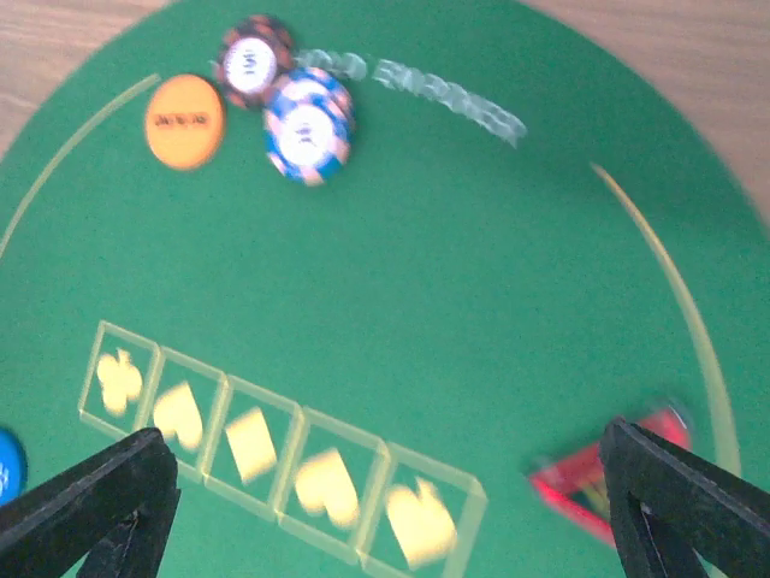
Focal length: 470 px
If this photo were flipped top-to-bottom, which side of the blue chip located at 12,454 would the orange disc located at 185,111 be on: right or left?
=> right
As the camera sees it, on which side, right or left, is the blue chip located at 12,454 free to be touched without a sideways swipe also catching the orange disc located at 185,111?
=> left
